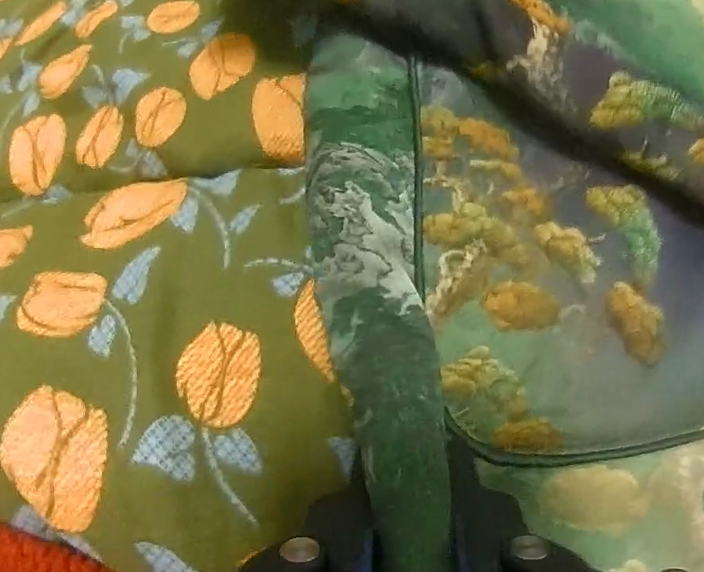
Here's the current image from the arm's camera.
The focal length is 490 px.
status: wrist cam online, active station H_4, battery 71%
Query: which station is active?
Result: Station H_4
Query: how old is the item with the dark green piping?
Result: Can't tell its age from a photo.
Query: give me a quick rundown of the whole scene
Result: Two patterned pieces of fabric fill the view. The left one is olive green with orange flowers and pale blue leaves, and the right one is a darker green and grey print with golden-brown tree-like clumps, piping and a strip down its edge. Dark gripper parts show at the bottom, and there's a bit of red in the lower left corner.
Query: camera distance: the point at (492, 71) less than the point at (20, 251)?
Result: yep
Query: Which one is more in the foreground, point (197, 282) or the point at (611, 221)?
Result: the point at (611, 221)
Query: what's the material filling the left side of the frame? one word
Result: Fabric
